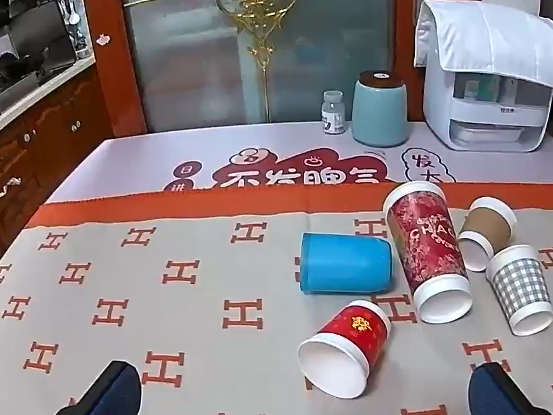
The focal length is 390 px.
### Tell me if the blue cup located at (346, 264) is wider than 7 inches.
No.

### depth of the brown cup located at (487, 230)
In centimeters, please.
Roughly 45.7 centimeters.

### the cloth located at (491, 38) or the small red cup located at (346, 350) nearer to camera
The small red cup.

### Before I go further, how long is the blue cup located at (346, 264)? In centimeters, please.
Roughly 10.6 centimeters.

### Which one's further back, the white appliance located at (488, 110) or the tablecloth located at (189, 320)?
The white appliance.

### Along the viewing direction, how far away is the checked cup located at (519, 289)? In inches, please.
Roughly 15.0 inches.

